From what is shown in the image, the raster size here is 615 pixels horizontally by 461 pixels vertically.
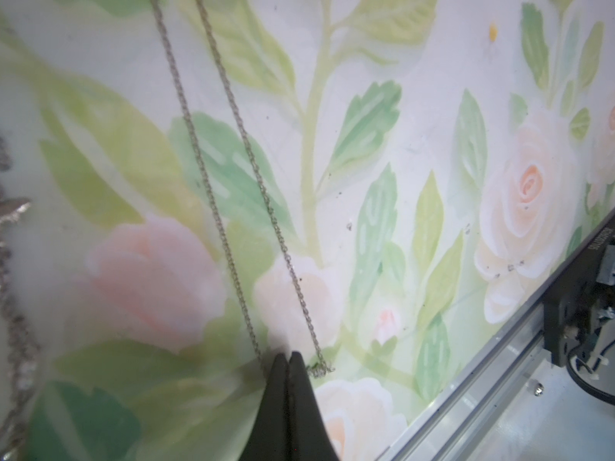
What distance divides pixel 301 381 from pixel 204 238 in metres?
0.05

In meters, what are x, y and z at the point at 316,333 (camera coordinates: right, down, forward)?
(0.003, 0.038, 0.105)

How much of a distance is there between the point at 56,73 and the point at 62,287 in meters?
0.05

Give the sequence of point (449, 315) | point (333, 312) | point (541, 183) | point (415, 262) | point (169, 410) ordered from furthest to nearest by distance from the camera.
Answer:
point (541, 183)
point (449, 315)
point (415, 262)
point (333, 312)
point (169, 410)

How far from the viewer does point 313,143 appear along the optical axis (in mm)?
92

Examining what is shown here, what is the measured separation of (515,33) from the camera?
5.82 inches

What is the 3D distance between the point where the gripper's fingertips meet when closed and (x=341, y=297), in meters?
0.03

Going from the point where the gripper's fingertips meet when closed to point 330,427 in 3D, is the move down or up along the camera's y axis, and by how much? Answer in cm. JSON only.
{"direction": "down", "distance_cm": 3.3}

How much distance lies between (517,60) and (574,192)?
0.431ft

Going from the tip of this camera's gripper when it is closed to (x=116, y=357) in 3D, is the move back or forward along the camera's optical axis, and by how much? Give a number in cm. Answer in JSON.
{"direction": "back", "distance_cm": 2.7}

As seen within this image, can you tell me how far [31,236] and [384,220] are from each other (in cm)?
11.5

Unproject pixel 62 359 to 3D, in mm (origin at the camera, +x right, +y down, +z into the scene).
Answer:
(-63, 31, 64)

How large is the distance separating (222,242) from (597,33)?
303 millimetres

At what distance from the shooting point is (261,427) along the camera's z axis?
2.52 inches

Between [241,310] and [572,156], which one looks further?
[572,156]

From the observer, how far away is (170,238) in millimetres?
73

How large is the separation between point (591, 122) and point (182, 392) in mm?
325

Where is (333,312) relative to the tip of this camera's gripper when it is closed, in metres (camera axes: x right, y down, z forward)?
(0.017, -0.016, 0.012)

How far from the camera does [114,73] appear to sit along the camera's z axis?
6.1 cm

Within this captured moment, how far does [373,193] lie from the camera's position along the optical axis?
110mm

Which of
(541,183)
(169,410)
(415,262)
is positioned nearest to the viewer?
(169,410)

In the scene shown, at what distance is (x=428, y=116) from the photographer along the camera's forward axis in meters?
0.12

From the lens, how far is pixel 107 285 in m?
0.07

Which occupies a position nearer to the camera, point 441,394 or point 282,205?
point 282,205

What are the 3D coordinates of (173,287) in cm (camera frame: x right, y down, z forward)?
(-4.0, 1.6, 7.5)

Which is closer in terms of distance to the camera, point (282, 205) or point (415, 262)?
point (282, 205)

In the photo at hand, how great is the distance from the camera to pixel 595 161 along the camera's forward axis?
234mm
